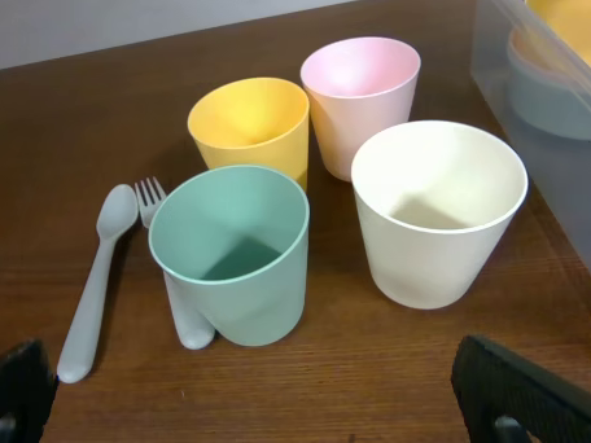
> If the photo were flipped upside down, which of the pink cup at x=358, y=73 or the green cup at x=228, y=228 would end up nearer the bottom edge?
the pink cup
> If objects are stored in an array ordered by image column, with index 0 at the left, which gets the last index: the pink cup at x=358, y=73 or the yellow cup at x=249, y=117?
the pink cup
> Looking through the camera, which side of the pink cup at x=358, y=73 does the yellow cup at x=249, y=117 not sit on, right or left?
right
